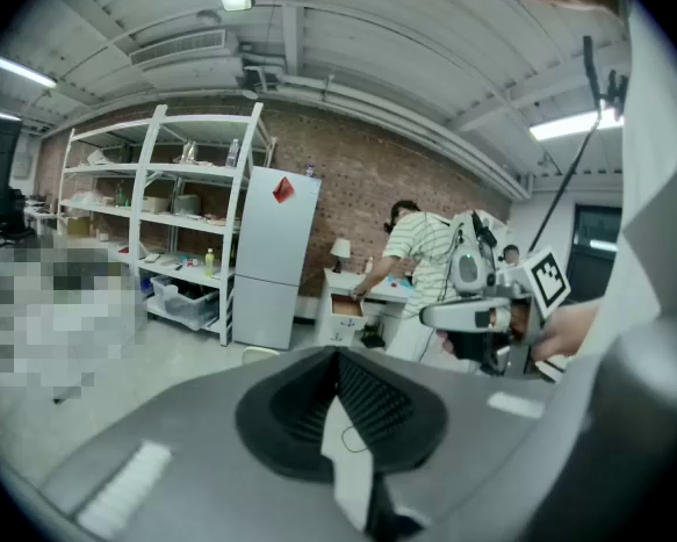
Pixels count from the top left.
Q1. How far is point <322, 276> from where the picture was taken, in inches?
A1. Roughly 81.2 inches.

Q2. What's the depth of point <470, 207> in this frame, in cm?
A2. Roughly 234.5 centimetres.

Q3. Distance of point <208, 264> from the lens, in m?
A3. Roughly 1.198 metres.

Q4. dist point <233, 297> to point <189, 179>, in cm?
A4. Roughly 143.7 centimetres.

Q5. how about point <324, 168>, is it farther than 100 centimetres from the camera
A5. Yep.

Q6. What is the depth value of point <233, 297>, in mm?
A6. Roughly 1301 millimetres.

